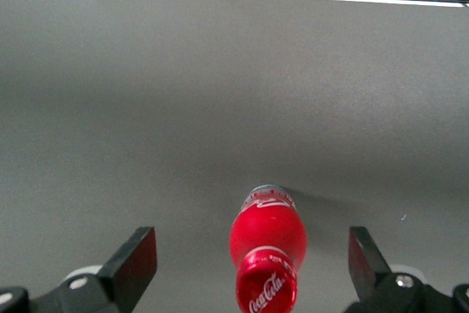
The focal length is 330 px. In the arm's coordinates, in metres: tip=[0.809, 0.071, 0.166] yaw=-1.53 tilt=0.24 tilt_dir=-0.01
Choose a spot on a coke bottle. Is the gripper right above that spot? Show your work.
Coke bottle: at (268, 239)
Where the gripper would land: (254, 211)
Offset right in the image ≈ 0.010 m
Offset up in the image ≈ -0.012 m
Image right, in the arm's axes = (cos(yaw), sin(yaw)) = (cos(-1.53), sin(-1.53)) = (0.041, -0.999)
Image up, in the arm's axes = (-sin(yaw), cos(yaw)) = (0.999, 0.041)
Move = offset right * image right + offset up * image up = 0.010 * (0.041, -0.999) + (-0.012) * (0.999, 0.041) = (-0.012, -0.010) m
Goal = tip + move = (0.809, 0.071) + (-0.012, -0.010) = (0.797, 0.061) m
Distance to move = sqrt((-0.012)^2 + (-0.010)^2) = 0.016 m
Lined up (within 0.02 m)? 0.016 < 0.02, so yes
